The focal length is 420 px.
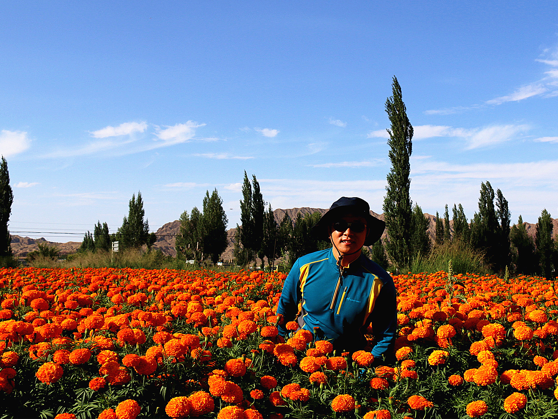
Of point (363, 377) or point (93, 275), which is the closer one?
point (363, 377)

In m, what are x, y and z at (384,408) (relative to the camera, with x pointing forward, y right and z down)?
(1.76, 0.44, 0.83)

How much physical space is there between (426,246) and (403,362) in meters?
27.8

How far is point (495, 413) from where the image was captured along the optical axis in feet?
5.56

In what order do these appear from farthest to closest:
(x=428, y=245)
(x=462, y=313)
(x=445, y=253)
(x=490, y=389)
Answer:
(x=428, y=245), (x=445, y=253), (x=462, y=313), (x=490, y=389)

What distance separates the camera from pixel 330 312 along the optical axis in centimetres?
244

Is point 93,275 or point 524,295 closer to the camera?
point 524,295

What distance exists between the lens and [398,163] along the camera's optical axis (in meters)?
16.3

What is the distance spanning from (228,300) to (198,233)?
1542 inches

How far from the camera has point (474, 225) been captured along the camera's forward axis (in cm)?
2897

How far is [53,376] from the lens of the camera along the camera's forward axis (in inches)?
63.9

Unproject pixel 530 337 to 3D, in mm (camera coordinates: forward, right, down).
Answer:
(2120, 1286, 656)

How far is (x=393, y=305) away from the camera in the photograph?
93.1 inches

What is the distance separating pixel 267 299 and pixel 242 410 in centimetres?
254

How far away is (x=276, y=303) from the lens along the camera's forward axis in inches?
144

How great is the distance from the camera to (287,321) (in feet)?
8.80

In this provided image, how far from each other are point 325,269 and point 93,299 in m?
2.22

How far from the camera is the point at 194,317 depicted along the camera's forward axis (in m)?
2.41

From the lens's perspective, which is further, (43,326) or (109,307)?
(109,307)

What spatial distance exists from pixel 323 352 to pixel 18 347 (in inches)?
55.8

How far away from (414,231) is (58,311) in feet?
50.3

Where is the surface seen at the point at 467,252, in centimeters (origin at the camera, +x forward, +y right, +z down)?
(1125, 508, 116)

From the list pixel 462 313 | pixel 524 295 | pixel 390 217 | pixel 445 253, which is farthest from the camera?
pixel 390 217
